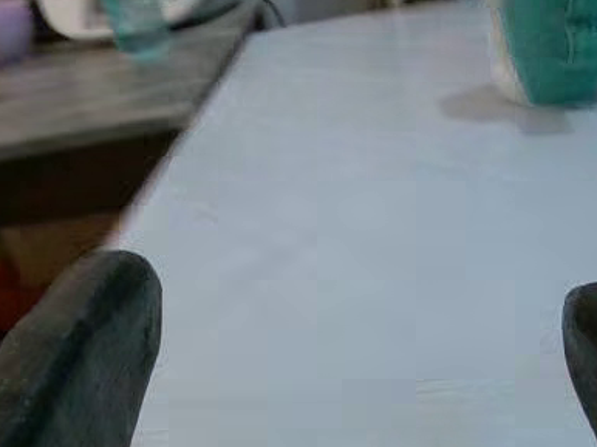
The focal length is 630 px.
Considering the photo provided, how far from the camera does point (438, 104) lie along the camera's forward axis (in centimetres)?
43.0

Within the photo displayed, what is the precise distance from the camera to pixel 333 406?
187 millimetres

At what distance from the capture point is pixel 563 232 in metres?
0.250

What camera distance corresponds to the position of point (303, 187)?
0.343 m

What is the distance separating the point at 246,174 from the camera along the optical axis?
0.381 metres

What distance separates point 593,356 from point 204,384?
0.470 ft

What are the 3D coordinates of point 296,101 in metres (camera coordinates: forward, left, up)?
(0.505, 0.002, 0.097)

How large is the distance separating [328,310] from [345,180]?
0.123m

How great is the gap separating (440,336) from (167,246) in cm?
15.2

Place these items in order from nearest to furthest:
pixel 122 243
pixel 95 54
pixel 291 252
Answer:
1. pixel 291 252
2. pixel 122 243
3. pixel 95 54

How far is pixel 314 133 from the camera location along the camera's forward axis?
1.391ft

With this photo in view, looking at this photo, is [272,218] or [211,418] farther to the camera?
[272,218]

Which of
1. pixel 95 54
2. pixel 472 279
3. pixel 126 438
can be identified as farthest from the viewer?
pixel 95 54

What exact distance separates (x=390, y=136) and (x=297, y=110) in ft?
0.366

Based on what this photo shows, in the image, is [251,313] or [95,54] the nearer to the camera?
[251,313]

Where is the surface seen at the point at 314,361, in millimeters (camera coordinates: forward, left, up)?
(207, -5, -46)

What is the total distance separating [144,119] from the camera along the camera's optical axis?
564mm

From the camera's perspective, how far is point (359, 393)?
190mm

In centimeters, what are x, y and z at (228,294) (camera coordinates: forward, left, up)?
(25.6, 2.9, -2.9)

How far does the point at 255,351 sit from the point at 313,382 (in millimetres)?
29

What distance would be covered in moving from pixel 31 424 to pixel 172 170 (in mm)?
361

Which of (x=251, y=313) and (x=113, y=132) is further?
(x=113, y=132)

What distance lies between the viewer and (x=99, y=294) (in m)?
0.083
